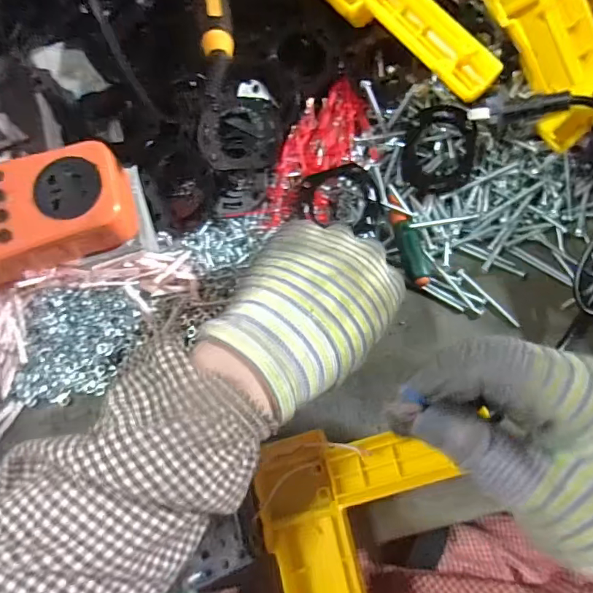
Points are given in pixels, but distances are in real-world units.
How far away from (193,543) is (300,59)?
30.5 cm

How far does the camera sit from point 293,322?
0.734ft

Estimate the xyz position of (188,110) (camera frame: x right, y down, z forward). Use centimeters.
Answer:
(-7.3, -12.8, 32.6)

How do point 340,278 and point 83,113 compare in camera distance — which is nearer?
point 340,278

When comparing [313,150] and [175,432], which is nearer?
[175,432]

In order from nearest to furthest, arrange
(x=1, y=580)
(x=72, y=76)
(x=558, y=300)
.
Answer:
(x=1, y=580)
(x=558, y=300)
(x=72, y=76)

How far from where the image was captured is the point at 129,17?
12.95 inches

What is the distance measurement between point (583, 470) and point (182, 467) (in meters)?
0.153

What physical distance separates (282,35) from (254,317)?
0.708 feet

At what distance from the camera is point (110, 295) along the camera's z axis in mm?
312

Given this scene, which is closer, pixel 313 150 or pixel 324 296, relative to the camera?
pixel 324 296

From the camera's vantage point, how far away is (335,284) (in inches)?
9.29

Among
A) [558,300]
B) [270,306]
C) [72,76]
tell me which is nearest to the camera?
[270,306]

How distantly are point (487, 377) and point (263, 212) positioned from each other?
204 mm

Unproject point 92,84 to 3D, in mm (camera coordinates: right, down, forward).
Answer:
(-145, -152, 344)

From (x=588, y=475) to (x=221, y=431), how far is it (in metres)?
0.142

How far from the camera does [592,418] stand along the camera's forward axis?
0.156m

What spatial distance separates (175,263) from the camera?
0.319 metres

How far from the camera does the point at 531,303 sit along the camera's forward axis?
0.316 meters

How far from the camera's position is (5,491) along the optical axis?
0.205m

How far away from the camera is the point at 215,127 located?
321mm

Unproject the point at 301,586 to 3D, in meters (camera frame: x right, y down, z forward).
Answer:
(0.004, 0.171, 0.264)

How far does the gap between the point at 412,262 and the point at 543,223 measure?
10.8 centimetres
